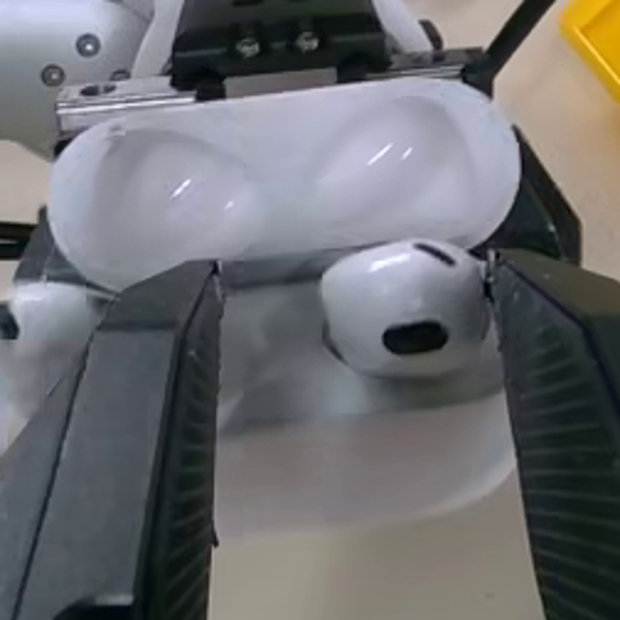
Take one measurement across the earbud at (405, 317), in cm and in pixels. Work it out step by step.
True size ≈ 1.7 cm
Endpoints: (397, 242), (412, 379)
Size in pixels = √((412 − 397)² + (379 − 242)²) = 138 px
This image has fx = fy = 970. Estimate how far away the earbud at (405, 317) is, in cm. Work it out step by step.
Depth = focal length × true size ÷ size in pixels = 970 × 1.7 ÷ 138 = 11.9 cm
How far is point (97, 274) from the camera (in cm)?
12.0
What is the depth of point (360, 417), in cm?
12.0
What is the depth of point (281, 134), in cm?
12.2
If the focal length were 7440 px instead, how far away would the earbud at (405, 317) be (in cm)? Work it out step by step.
Depth = focal length × true size ÷ size in pixels = 7440 × 1.7 ÷ 138 = 91.7 cm
